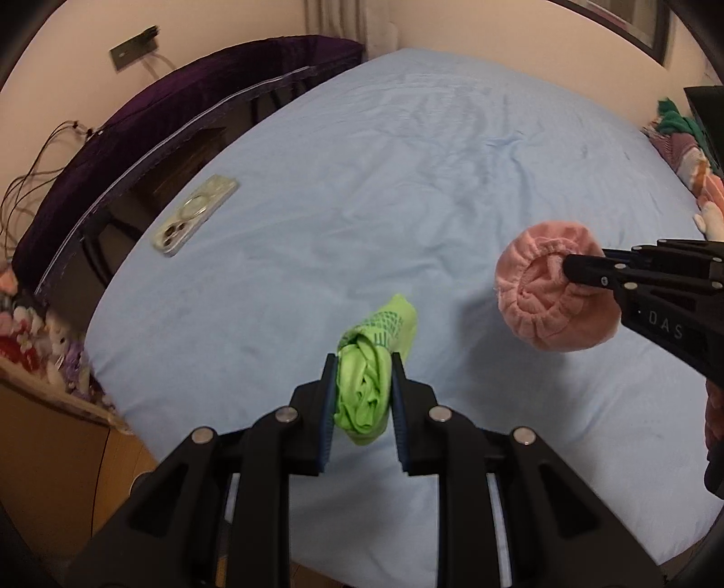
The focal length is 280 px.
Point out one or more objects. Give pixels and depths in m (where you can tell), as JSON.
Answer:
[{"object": "clear case", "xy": [196, 215]}, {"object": "purple-covered stand", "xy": [172, 113], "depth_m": 0.439}, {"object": "rolled lime-green sock", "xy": [369, 375], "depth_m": 0.102}, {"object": "rolled pink sock", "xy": [550, 294], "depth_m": 0.150}, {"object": "light blue bed sheet", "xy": [407, 181], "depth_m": 0.354}]

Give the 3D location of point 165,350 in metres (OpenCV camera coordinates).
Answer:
(-0.221, 0.062, 0.246)

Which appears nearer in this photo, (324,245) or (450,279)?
(450,279)

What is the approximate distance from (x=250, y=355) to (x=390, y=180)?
0.282 metres

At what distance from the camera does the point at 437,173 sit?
36.2cm

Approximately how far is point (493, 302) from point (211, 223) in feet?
1.204

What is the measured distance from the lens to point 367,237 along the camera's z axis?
30.5 centimetres

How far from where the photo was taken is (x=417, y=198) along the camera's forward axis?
1.100 feet

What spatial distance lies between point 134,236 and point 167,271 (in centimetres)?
60.6

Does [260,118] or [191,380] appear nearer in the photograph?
[191,380]

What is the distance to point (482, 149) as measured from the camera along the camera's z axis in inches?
15.61

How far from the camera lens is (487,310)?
25.4 cm

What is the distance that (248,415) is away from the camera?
21.3 cm

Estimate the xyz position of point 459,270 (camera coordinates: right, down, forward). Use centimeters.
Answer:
(10.0, -2.6, 27.8)

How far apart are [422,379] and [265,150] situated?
448 millimetres

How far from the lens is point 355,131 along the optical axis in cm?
43.4

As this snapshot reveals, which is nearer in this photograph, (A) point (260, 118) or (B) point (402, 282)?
(B) point (402, 282)

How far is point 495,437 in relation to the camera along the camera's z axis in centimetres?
6.7
